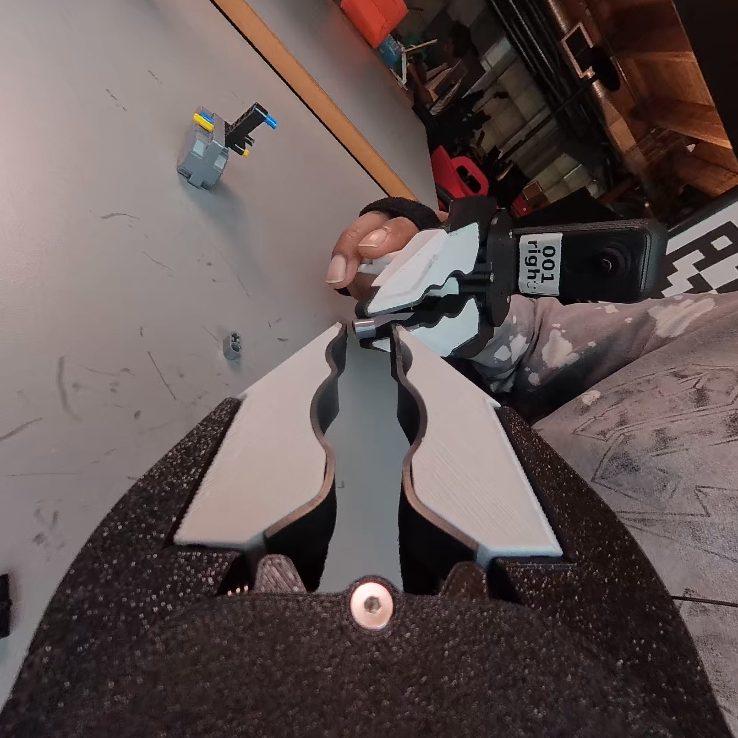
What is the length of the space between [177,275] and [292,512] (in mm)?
193

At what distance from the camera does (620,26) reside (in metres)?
4.405

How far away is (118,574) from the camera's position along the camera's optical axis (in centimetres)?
5.9

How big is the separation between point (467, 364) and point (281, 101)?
43.3 centimetres

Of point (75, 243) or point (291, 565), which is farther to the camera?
point (75, 243)

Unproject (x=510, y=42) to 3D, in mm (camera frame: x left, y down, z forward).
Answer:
(-1773, -4111, 4640)

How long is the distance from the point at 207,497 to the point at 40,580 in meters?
0.091

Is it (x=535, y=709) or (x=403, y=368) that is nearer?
(x=535, y=709)

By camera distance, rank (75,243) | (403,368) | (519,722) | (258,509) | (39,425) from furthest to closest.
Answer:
(75,243)
(39,425)
(403,368)
(258,509)
(519,722)

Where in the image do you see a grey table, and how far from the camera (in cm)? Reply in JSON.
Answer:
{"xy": [70, 260], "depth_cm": 17.2}

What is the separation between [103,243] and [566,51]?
6.162m

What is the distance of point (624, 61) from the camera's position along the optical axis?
4638 millimetres

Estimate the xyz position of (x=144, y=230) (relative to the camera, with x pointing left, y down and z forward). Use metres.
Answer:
(0.130, -0.080, 0.213)

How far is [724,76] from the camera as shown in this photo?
10.055 ft

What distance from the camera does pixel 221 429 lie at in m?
0.087

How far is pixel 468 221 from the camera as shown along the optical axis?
19.5 cm

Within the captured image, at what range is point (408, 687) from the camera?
0.145ft

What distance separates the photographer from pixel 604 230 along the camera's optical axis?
0.677 ft

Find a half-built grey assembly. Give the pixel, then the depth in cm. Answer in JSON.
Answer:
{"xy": [215, 147], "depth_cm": 24.7}
